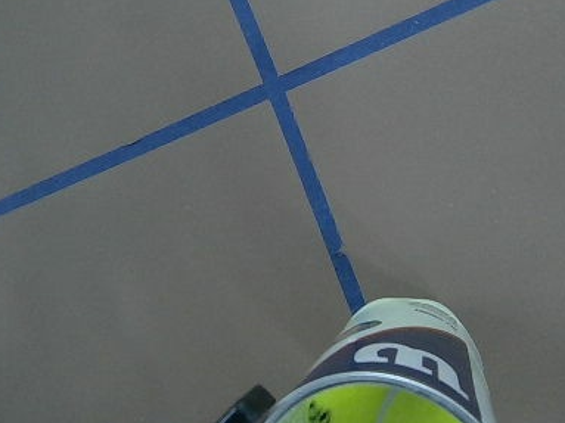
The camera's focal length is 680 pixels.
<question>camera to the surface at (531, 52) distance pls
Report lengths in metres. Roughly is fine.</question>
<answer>about 0.37 m</answer>
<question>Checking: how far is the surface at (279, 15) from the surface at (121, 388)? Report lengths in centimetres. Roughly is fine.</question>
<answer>about 25 cm</answer>
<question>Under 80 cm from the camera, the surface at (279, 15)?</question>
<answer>yes</answer>
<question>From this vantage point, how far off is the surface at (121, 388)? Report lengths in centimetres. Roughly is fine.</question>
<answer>about 43 cm</answer>
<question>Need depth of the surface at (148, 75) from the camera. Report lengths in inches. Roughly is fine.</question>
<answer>about 16 in</answer>
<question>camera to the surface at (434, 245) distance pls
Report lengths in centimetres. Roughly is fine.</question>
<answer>about 38 cm</answer>
